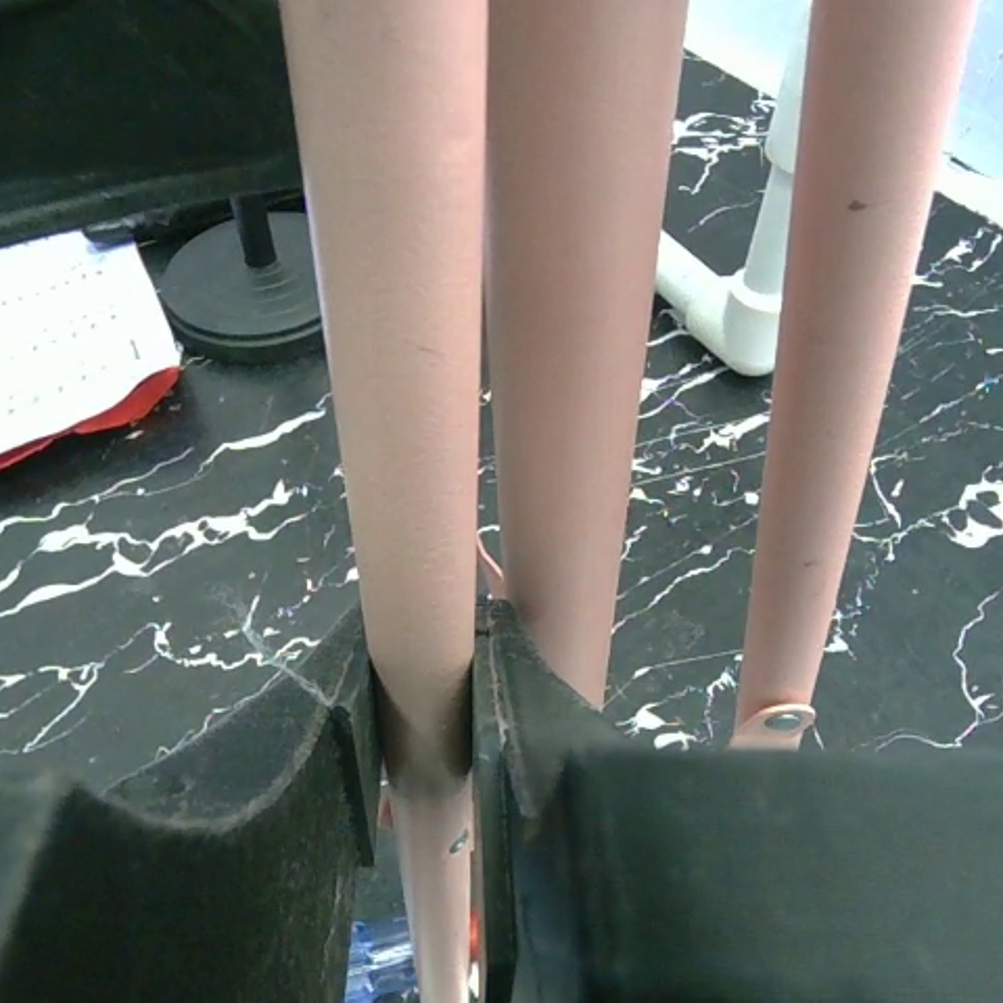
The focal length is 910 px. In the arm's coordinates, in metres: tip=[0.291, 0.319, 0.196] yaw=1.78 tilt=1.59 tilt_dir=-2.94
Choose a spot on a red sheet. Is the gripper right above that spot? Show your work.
Red sheet: pixel (128, 408)
Where the gripper would land: (475, 941)
Gap right in the picture: about -0.159 m
Gap up in the picture: about 0.233 m
Picture right, in the arm's axes = (cos(yaw), sin(yaw)) = (cos(1.78), sin(1.78)) = (-0.208, 0.978)
Picture up, in the arm's axes = (-sin(yaw), cos(yaw)) = (-0.978, -0.208)
Move = gap right * picture right + gap up * picture up = -0.159 * (-0.208, 0.978) + 0.233 * (-0.978, -0.208) = (-0.195, -0.204) m
Target = tip + move = (0.291, 0.319) + (-0.195, -0.204) = (0.096, 0.115) m
Length of the move = sqrt((-0.195)^2 + (-0.204)^2) = 0.282 m
Lined up (within 0.02 m)? 0.282 >= 0.02, so no
